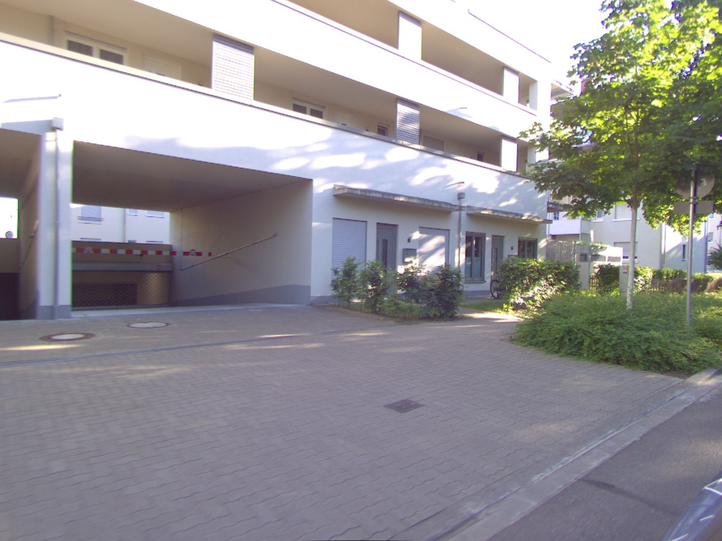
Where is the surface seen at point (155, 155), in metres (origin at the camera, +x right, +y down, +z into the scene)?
(-5.01, -2.70, 10.89)

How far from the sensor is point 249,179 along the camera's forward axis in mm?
13866

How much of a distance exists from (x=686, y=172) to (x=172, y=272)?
2206 centimetres

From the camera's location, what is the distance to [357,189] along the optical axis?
519 inches

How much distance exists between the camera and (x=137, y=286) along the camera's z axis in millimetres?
29426

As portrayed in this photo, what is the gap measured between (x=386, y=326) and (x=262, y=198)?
813 cm

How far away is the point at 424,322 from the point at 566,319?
3.22 m

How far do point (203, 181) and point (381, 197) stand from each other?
18.8ft

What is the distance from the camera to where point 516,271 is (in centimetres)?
1307

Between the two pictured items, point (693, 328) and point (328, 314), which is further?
point (328, 314)

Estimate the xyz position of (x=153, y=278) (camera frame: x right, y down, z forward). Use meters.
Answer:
(-12.31, 0.48, 26.52)

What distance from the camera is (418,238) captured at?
626 inches

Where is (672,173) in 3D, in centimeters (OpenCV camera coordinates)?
(517, -155, 746)

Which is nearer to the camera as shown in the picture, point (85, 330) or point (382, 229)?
point (85, 330)

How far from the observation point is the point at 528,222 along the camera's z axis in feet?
67.2

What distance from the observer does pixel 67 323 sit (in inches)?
337

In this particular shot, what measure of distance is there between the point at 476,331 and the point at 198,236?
50.2 feet

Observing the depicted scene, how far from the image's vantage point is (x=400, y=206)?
15.3 m

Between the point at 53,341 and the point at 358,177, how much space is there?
9401 millimetres

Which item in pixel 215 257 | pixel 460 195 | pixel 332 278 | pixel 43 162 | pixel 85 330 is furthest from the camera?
pixel 215 257

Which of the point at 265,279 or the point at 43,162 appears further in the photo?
the point at 265,279

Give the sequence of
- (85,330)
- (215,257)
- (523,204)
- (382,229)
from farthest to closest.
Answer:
(523,204) → (215,257) → (382,229) → (85,330)

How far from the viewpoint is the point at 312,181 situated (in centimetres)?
1314
